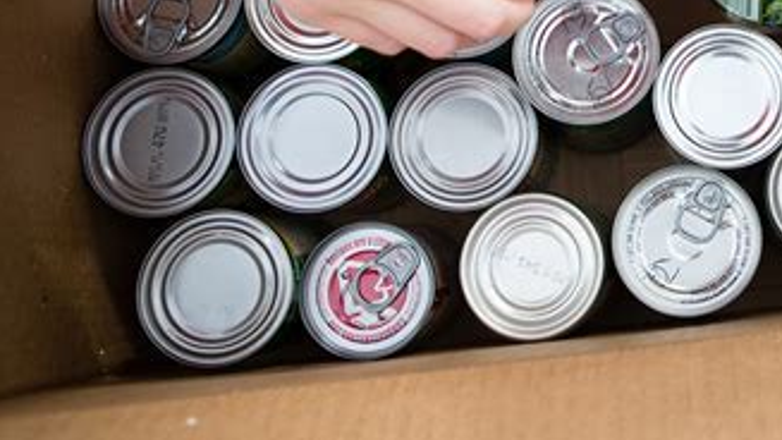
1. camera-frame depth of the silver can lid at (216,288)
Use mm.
Depth: 881 millimeters.
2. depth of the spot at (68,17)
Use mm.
Depth: 919 millimeters.
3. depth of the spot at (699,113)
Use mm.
Depth: 867 millimeters.
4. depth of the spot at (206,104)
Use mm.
Depth: 910 millimeters.
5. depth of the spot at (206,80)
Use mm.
Depth: 917 millimeters.
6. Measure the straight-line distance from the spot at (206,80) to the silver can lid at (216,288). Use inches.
Around 3.9 inches, point to point.
